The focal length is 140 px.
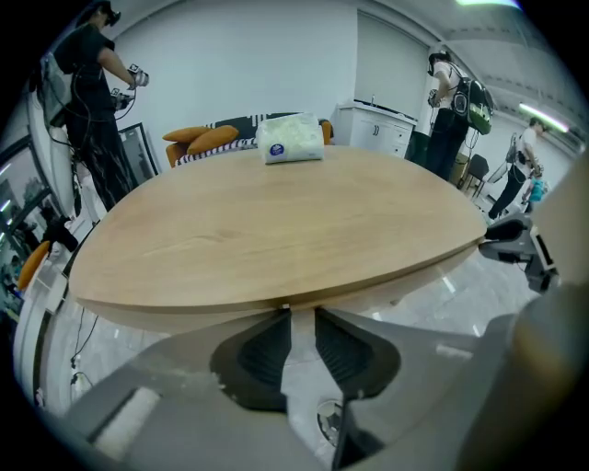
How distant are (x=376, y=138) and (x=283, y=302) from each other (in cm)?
216.0

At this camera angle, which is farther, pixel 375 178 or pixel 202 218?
pixel 375 178

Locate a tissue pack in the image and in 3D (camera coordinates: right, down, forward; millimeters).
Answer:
(290, 139), at (-15, -197, 240)

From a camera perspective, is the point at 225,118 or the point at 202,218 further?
the point at 225,118

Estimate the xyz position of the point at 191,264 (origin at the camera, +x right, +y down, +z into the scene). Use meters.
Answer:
(-0.085, 0.020, 0.095)

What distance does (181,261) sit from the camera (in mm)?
97

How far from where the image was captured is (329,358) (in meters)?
0.081

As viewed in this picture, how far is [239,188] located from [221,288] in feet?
0.508

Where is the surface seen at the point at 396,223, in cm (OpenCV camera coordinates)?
(10.4, -1.7, 13.0)

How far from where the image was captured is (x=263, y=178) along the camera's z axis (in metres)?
0.210

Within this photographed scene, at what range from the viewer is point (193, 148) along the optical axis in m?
1.083

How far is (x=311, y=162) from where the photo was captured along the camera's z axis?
273mm

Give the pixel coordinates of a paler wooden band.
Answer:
(183, 318)

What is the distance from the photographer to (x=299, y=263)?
9.8 centimetres

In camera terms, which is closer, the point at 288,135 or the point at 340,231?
the point at 340,231

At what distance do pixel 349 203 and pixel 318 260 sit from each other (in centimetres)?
9.1

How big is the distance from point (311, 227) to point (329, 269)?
46 millimetres

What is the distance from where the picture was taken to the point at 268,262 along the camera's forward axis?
3.88 inches

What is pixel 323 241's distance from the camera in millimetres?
112
